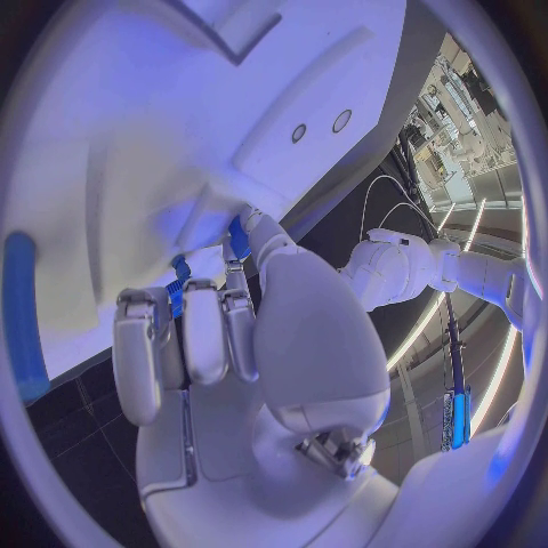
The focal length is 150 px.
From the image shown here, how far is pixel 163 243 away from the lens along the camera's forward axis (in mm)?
97

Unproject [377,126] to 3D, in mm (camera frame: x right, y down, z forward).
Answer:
(163, -177, 155)

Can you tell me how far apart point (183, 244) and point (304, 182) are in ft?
0.483

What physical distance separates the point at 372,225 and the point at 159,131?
0.731m

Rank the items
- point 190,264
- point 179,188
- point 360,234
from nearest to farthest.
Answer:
point 179,188, point 190,264, point 360,234

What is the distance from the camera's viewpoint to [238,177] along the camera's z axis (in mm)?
98

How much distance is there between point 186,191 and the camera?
77 millimetres

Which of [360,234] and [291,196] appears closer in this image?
[291,196]

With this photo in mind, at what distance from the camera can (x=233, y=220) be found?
13.2cm

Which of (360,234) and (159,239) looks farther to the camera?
(360,234)

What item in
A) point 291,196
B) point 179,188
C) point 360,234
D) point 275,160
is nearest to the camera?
point 179,188

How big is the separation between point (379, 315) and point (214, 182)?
3.934 feet

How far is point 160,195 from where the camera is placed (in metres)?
0.066

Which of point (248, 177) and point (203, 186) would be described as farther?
point (248, 177)

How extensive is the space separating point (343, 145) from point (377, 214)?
1.833ft

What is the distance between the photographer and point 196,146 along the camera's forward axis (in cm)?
5.9

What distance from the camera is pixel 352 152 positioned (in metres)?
0.189

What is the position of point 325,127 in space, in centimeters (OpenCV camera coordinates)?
(4.7, -9.5, 9.9)

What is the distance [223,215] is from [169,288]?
90 mm

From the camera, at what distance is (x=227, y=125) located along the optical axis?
0.061 meters

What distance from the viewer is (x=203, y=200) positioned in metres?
0.092

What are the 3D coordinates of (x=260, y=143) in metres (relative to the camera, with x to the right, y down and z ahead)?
(-0.004, -0.062, 0.080)

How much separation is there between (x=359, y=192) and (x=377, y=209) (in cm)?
10.5
